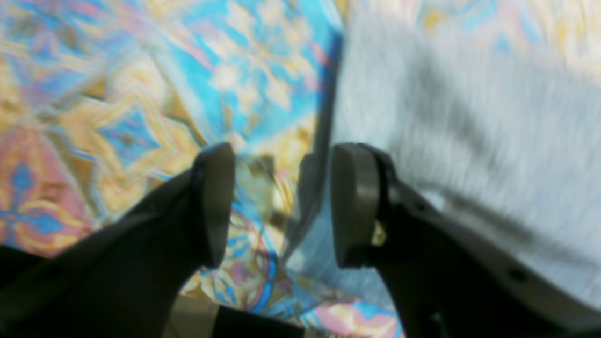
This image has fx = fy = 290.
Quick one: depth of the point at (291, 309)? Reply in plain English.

From the viewpoint of this photo, the point at (291, 309) is 17.4 cm away.

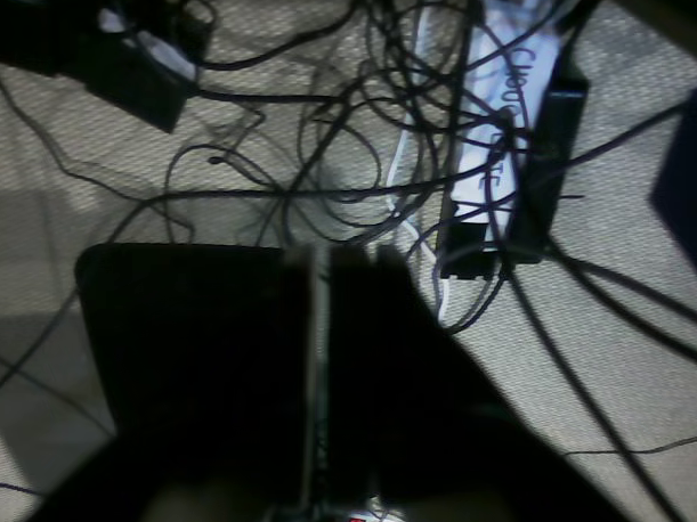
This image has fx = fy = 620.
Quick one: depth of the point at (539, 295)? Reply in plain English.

From the viewpoint of this photo, the point at (539, 295) is 87.0 cm away.

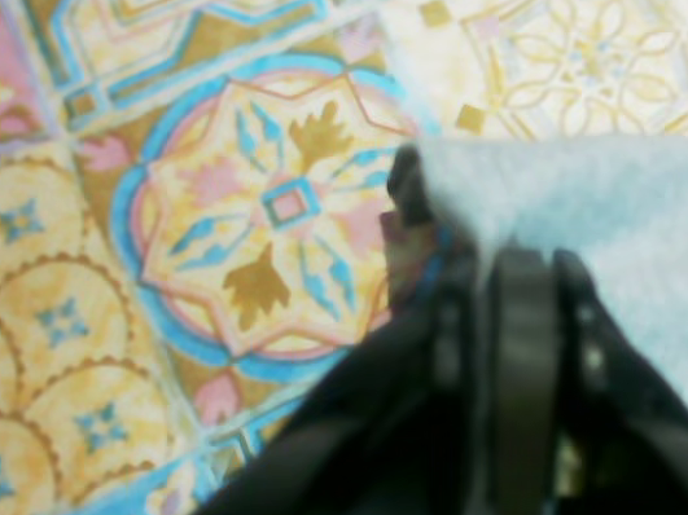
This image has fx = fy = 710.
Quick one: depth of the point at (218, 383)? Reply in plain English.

From the viewpoint of this photo, the point at (218, 383) is 18.4 cm away.

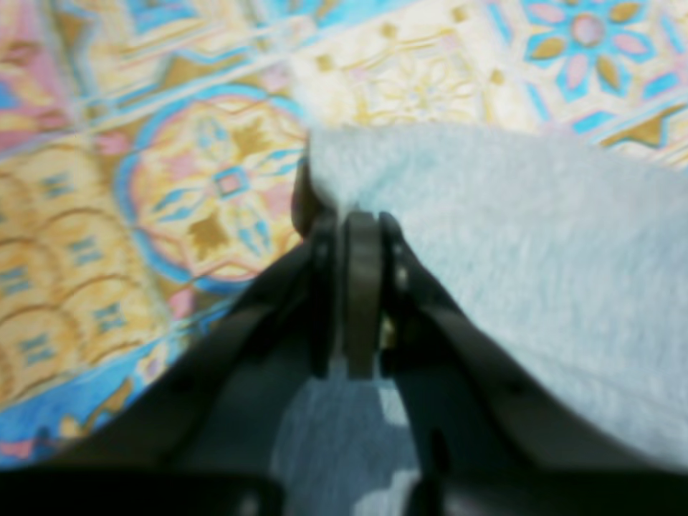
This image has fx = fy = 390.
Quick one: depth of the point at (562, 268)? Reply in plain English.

From the viewpoint of this photo, the point at (562, 268) is 15.6 cm away.

